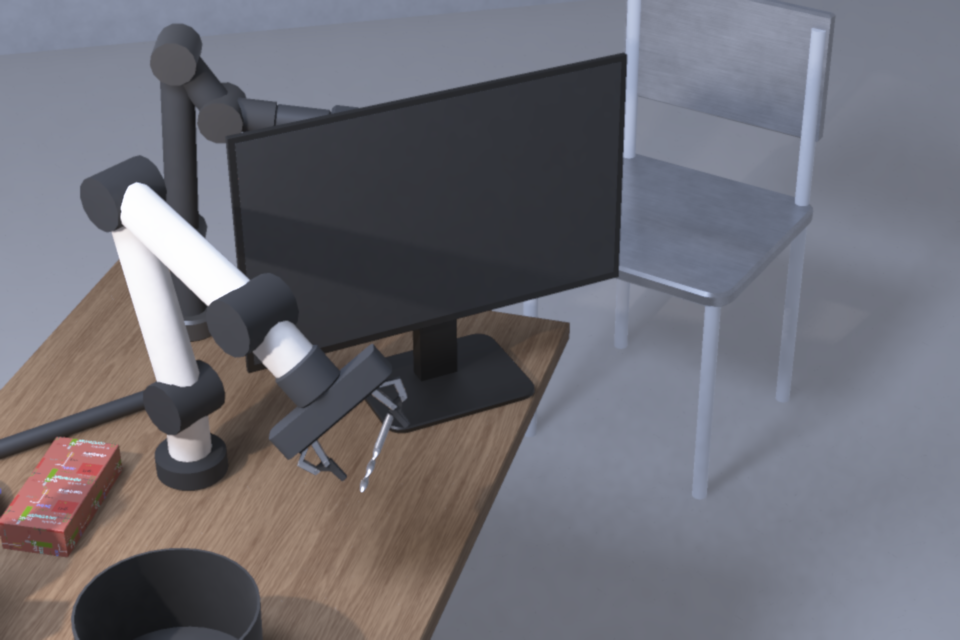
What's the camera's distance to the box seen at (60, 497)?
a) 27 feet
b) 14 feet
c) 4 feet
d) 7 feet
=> d
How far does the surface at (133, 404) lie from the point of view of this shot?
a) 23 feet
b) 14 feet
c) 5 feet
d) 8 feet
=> d
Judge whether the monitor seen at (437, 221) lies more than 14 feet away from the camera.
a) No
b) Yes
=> a
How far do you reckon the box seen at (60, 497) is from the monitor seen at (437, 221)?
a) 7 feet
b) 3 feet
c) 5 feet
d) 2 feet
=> d
